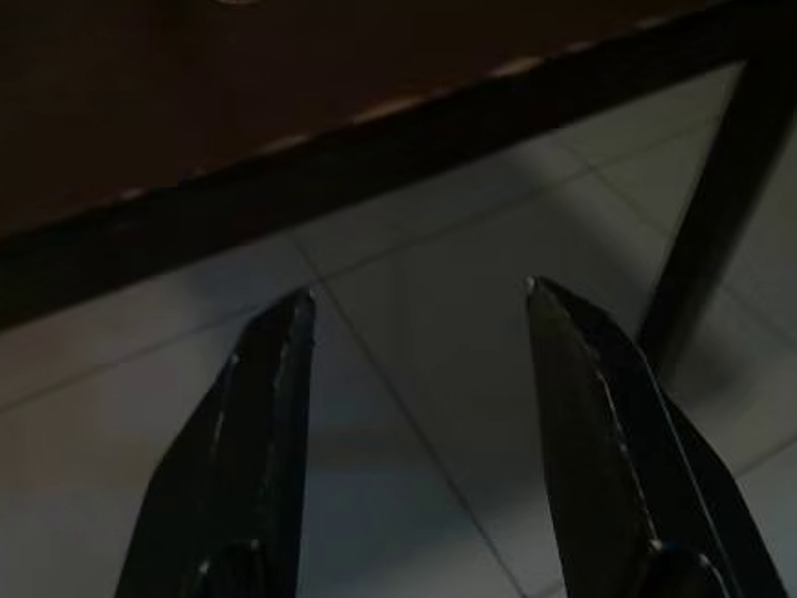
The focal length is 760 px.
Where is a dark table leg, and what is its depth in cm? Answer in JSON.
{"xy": [779, 77], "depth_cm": 52.1}
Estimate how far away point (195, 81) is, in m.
0.367
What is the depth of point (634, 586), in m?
0.069
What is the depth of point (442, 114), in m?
0.355
